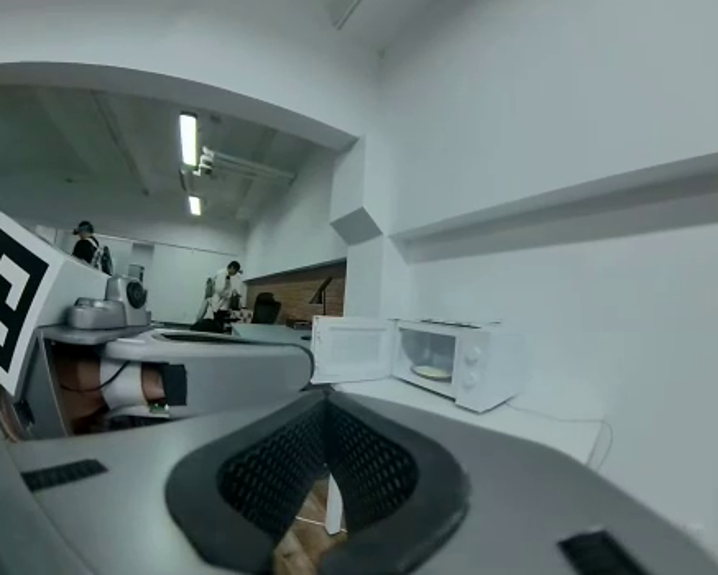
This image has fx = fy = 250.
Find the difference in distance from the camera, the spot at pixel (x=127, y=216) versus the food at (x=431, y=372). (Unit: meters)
approximately 3.31 metres

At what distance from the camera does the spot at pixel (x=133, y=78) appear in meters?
approximately 0.75 metres

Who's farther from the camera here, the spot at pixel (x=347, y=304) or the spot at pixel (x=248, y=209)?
the spot at pixel (x=248, y=209)

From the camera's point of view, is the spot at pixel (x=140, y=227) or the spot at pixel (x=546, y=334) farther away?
the spot at pixel (x=140, y=227)

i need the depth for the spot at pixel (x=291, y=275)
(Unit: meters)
approximately 3.42 metres

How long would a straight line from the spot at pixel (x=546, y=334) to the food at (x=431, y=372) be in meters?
approximately 0.47 metres

